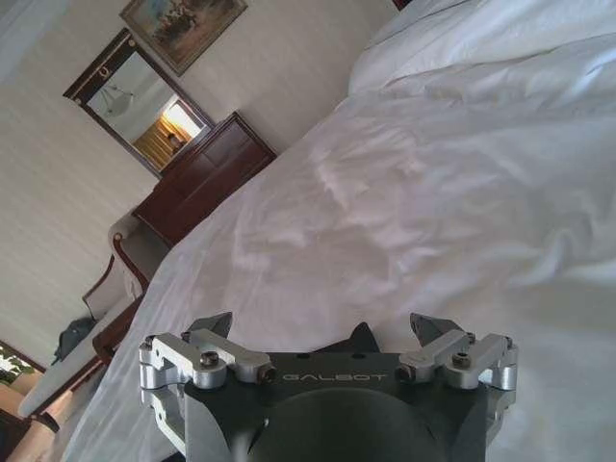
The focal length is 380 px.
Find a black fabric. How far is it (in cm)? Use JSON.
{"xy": [80, 327], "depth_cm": 345.5}
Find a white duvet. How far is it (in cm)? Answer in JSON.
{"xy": [452, 194], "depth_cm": 42.2}
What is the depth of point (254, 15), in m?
3.027
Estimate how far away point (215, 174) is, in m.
2.967
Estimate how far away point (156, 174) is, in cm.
330.1
